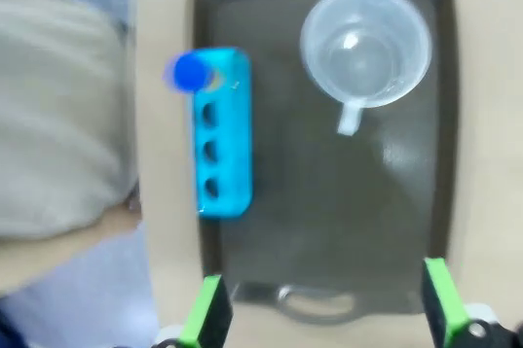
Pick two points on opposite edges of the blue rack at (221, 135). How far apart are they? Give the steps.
Real size: about 17.8 cm
Opposite edges: (208, 49), (218, 218)
Size in pixels = sqrt((218 - 208)^2 + (218 - 49)^2) = 169 px
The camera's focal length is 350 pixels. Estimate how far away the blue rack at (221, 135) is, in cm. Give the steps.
Distance = focal length * real size / size in pixels = 350 * 17.8 / 169 = 36.9 cm
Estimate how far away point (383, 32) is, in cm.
35.2
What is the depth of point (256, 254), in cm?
42.7
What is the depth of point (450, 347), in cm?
8.4
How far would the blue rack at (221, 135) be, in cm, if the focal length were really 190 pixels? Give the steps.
Distance = focal length * real size / size in pixels = 190 * 17.8 / 169 = 20.0 cm
